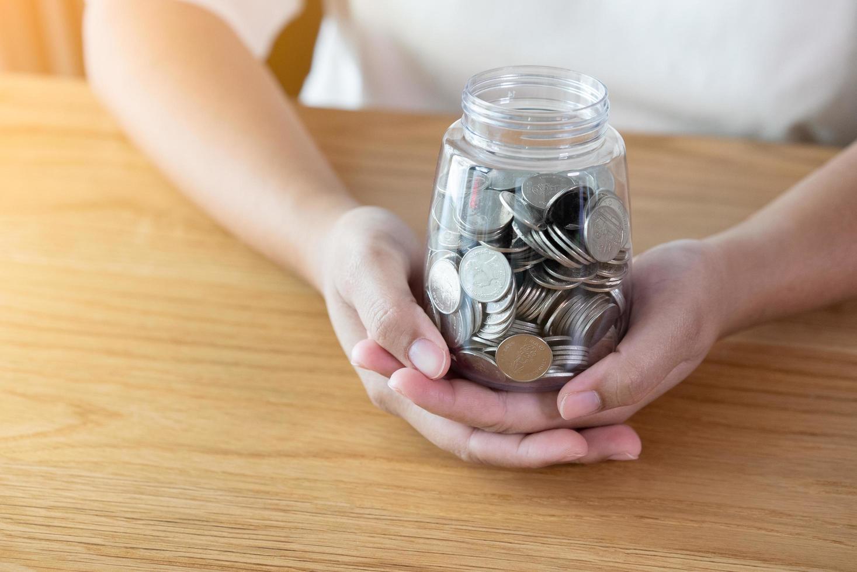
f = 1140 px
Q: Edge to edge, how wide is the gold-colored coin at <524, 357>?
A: 2.2 centimeters.
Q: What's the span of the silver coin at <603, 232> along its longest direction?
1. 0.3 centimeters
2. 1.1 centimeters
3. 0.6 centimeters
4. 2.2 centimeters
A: 4.
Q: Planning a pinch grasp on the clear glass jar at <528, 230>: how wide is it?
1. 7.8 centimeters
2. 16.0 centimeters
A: 1.
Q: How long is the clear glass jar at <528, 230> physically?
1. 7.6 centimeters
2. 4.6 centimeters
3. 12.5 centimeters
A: 3.
